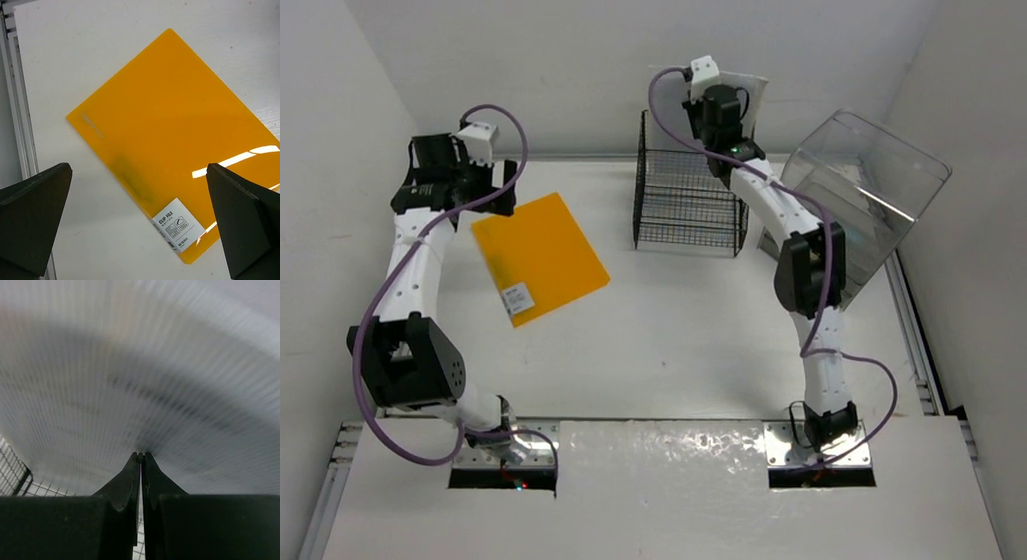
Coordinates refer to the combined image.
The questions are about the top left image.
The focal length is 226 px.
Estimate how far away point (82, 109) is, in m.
0.39
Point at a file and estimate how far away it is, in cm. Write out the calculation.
Pixel: (180, 146)
Edges: (126, 191), (236, 97)
Apparent size = √((236 - 126)² + (191 - 97)²) = 145 px
True size ≈ 23.8 cm
Depth = focal length · true size / apparent size = 226 · 23.8 / 145 = 37.1 cm
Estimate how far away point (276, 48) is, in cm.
36.3
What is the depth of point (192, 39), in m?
0.38
